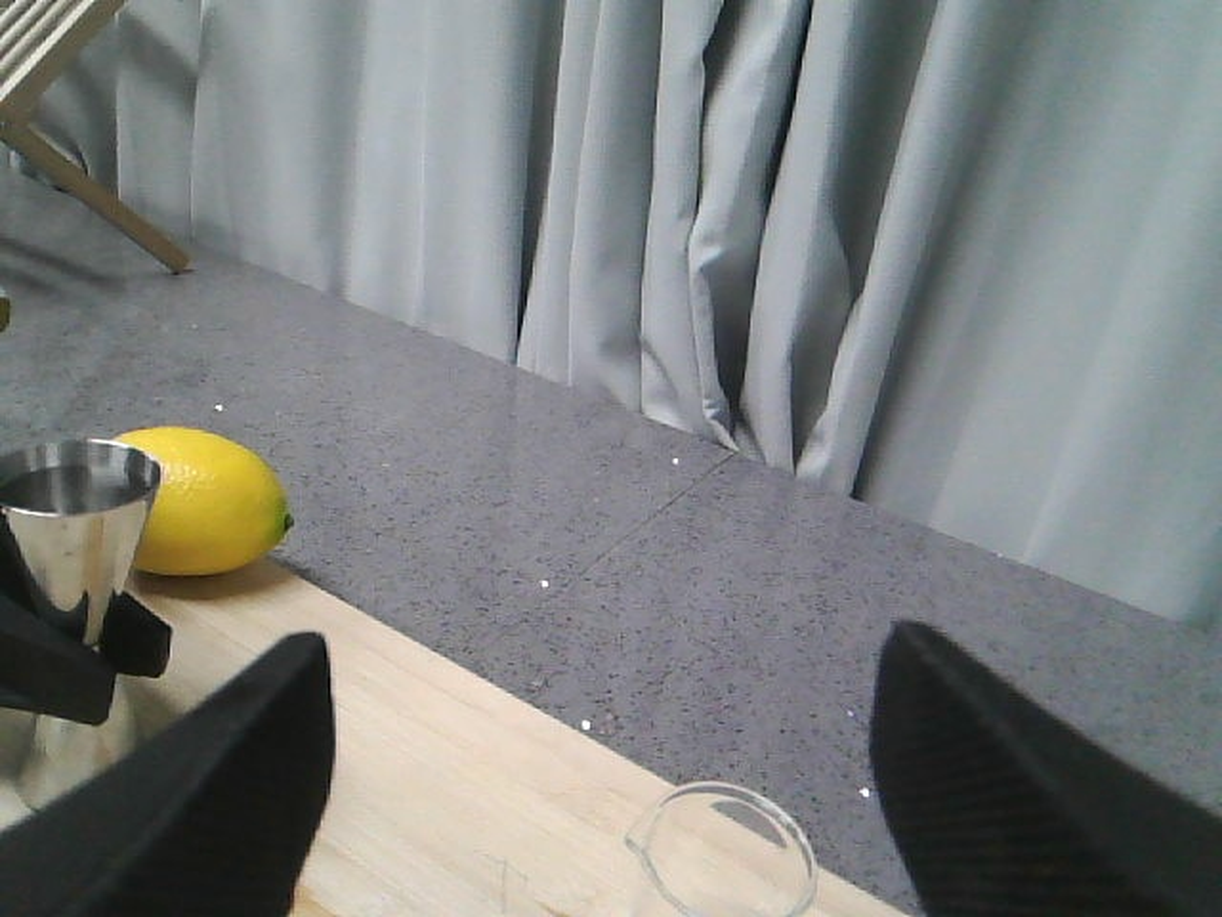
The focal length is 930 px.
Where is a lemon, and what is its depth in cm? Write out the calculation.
Pixel: (193, 501)
Endpoints: (194, 429), (219, 574)
Span in the image = √((219 − 194)² + (574 − 429)²) = 147 px
Actual span ≈ 6.4 cm
Depth = focal length × actual span / span in the image = 930 × 6.4 / 147 = 40.5 cm
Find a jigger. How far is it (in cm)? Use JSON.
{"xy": [67, 526], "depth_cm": 26.5}
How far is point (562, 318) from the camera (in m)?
0.718
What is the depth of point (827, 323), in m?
0.614
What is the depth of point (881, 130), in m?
0.567
